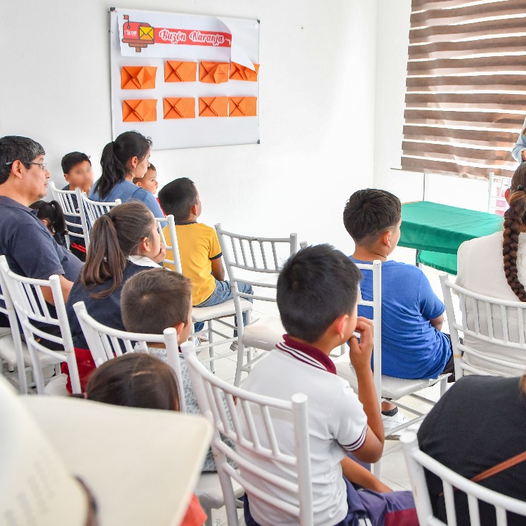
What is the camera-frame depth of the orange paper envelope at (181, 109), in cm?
442.6
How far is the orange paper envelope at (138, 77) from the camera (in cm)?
418.4
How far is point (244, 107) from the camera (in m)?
4.824
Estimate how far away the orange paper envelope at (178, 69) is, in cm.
436.7
